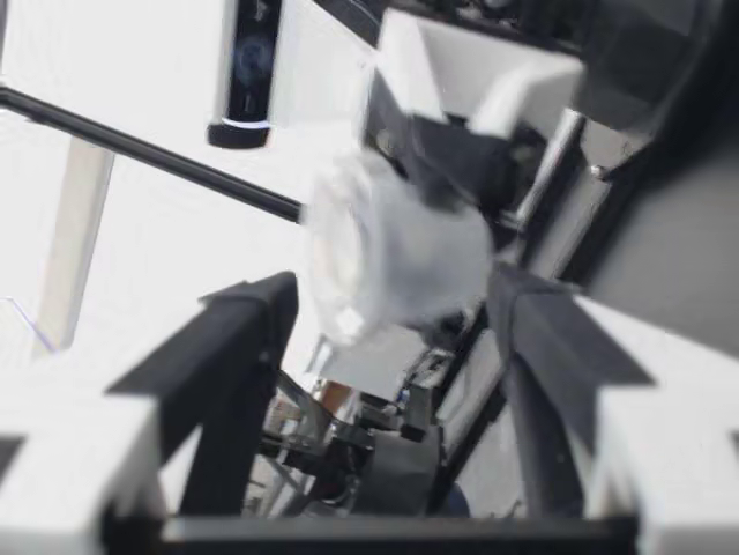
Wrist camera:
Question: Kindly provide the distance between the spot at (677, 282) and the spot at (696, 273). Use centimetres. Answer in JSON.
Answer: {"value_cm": 2.2}

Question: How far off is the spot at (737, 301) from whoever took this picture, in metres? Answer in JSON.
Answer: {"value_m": 0.398}

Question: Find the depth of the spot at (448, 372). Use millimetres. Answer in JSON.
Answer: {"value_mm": 933}

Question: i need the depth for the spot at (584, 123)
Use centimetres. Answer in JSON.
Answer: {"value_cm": 75.5}

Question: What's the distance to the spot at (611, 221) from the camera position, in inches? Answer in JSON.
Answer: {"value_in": 24.4}

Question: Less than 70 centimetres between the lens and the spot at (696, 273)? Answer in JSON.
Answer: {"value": true}

